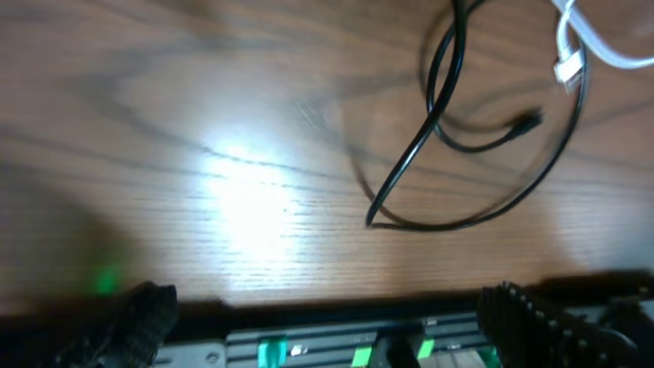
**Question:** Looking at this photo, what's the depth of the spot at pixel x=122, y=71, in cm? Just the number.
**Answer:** 16.6

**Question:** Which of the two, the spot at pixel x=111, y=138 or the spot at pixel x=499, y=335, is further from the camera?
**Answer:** spot at pixel x=111, y=138

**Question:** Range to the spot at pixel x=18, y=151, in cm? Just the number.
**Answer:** 17.4

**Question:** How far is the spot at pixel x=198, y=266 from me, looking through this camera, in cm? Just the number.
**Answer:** 23.6

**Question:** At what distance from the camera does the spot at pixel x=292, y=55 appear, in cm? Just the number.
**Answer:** 18.0

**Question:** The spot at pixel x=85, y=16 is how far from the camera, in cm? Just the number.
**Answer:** 15.2

